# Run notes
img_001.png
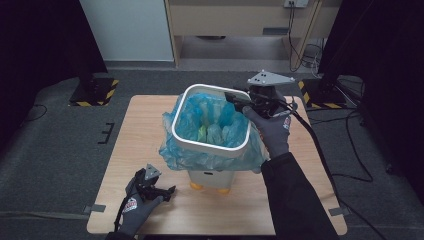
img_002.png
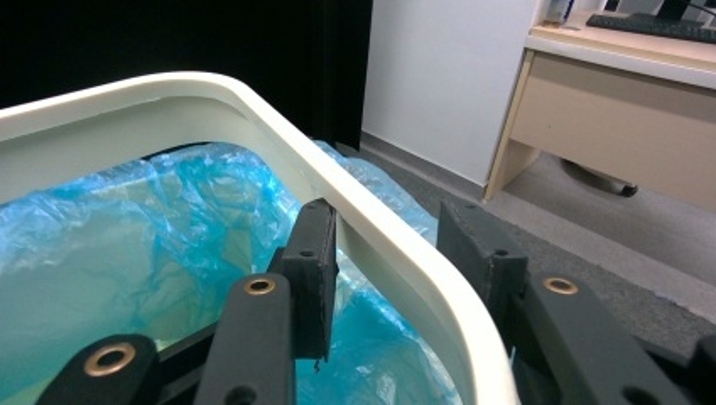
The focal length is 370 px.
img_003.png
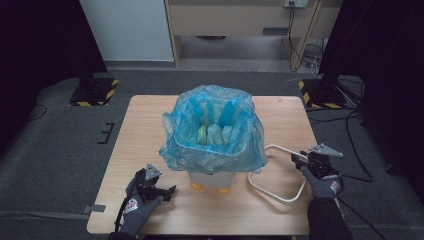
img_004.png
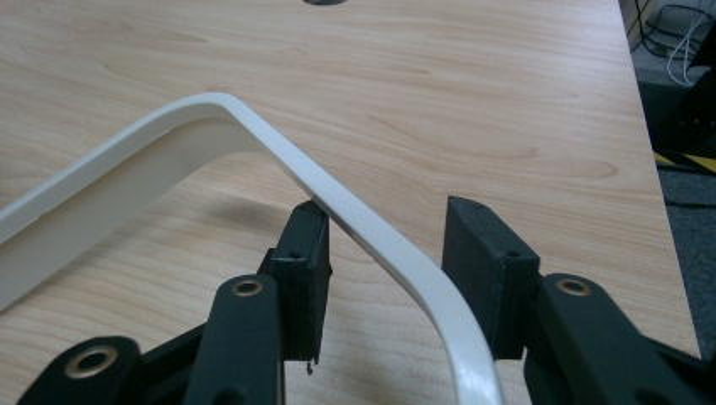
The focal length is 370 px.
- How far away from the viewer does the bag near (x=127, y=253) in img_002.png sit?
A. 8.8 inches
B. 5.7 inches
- B
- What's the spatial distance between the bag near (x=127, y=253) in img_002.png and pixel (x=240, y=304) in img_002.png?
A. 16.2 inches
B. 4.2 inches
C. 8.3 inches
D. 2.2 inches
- B
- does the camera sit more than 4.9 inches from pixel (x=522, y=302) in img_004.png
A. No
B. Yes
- A
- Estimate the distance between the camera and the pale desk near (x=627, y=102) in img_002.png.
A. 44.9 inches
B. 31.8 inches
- A
